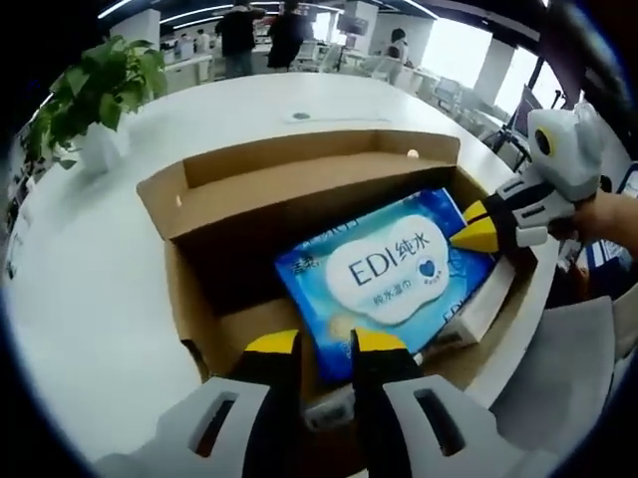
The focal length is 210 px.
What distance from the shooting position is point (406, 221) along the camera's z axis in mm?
173

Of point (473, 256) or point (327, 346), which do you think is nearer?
point (327, 346)

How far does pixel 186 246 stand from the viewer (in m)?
0.111

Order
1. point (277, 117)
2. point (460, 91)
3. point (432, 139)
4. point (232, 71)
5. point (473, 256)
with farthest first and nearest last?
1. point (460, 91)
2. point (232, 71)
3. point (277, 117)
4. point (432, 139)
5. point (473, 256)

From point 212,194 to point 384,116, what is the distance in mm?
515

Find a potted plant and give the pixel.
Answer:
(96, 94)

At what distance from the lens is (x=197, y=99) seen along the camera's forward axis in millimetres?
478

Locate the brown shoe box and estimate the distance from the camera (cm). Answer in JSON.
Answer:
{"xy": [298, 158], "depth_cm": 27.2}

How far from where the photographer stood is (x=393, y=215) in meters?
0.174

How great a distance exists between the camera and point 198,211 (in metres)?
0.132

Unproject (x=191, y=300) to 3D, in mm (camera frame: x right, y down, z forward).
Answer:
(-79, 37, 101)

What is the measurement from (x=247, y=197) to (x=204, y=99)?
61.9 centimetres

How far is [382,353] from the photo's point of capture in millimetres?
82

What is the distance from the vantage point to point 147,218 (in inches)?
7.97

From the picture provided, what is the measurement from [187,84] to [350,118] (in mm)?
2803

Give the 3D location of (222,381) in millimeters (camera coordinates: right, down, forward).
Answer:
(-33, 45, 48)

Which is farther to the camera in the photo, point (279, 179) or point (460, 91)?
point (460, 91)

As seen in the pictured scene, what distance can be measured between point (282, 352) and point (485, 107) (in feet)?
15.826

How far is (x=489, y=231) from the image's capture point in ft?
0.451
